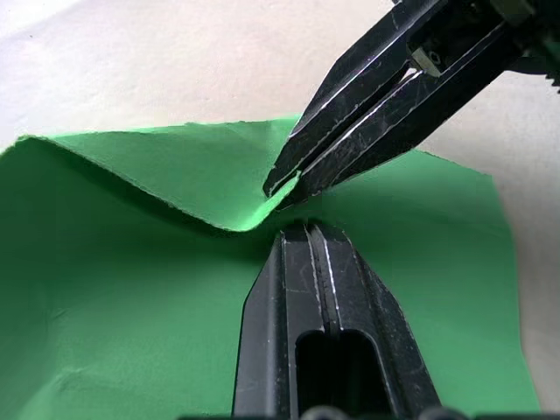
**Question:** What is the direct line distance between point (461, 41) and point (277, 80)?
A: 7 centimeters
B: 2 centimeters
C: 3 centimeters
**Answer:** A

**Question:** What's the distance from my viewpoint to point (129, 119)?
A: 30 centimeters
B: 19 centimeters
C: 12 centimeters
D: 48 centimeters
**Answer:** C

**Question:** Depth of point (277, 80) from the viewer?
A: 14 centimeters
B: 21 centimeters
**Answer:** A

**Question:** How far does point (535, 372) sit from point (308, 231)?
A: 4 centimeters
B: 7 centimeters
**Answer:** B

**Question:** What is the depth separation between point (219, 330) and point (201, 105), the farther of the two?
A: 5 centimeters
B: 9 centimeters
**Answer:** A

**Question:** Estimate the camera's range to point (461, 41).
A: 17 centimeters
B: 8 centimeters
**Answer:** B

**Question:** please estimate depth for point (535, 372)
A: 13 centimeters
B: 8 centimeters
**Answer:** B

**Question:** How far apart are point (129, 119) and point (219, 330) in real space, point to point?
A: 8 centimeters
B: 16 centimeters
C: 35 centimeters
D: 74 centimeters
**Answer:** A

